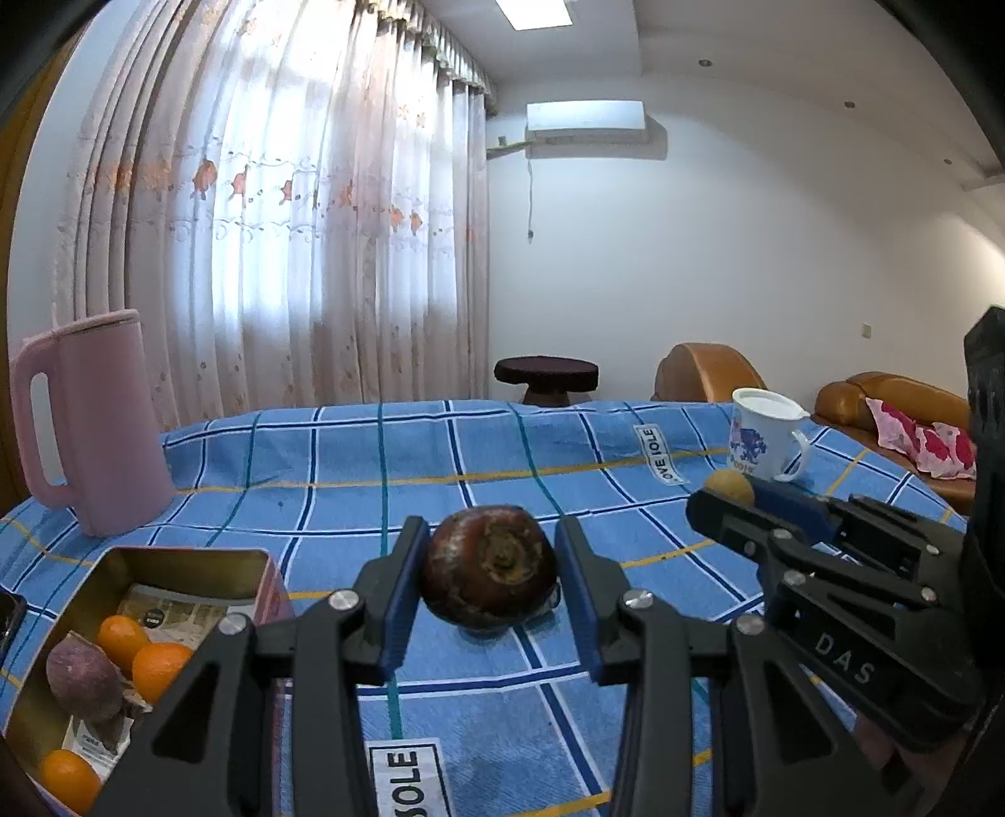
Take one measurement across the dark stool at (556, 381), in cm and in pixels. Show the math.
True size ~ 57.4 cm
Edge pixels: (496, 378), (597, 384)
Apparent size = sqrt((597 - 496)**2 + (384 - 378)**2) = 101 px
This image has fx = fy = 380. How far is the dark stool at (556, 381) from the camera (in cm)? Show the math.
Depth = focal length * true size / apparent size = 380 * 57.4 / 101 = 216.0 cm
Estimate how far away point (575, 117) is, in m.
1.847
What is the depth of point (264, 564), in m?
0.195
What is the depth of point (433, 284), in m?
2.011
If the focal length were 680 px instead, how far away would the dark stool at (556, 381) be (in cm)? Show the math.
Depth = focal length * true size / apparent size = 680 * 57.4 / 101 = 386.5 cm
